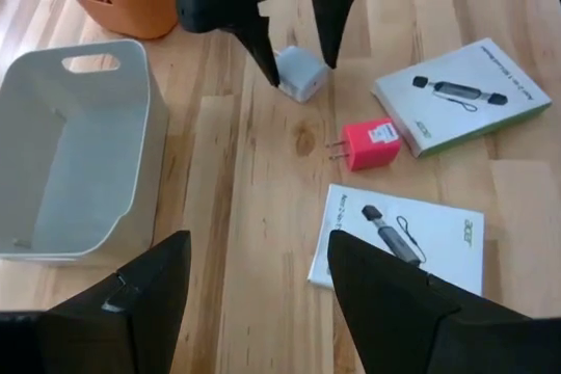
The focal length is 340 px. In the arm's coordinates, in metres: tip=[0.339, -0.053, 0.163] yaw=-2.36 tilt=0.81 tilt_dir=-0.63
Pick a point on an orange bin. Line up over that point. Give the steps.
Orange bin: pixel (140, 19)
Going straight down, the gripper lands at: (287, 309)
Offset right in the image ≈ -0.143 m
Offset up in the image ≈ 0.310 m
Image right, in the arm's axes = (cos(yaw), sin(yaw)) = (cos(-2.36), sin(-2.36)) = (-0.710, -0.704)
Image up, in the arm's axes = (-sin(yaw), cos(yaw)) = (0.704, -0.710)
Move = offset right × image right + offset up × image up = -0.143 × (-0.710, -0.704) + 0.310 × (0.704, -0.710) = (0.320, -0.119) m
New position = tip + move = (0.339, -0.053) + (0.320, -0.119) = (0.659, -0.172) m
Length of the move = √(0.320² + (-0.119)²) = 0.341 m
Lined up before the move (within 0.02 m)? 0.341 ≥ 0.02, so no
